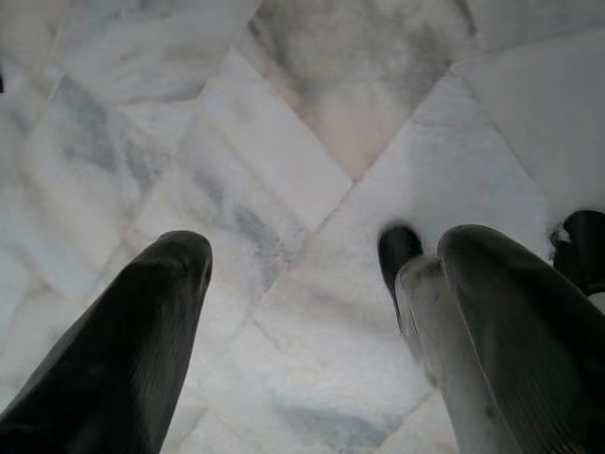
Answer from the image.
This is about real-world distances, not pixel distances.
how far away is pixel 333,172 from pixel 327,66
17.0 cm
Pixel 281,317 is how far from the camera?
66.9 cm
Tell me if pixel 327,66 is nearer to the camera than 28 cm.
No
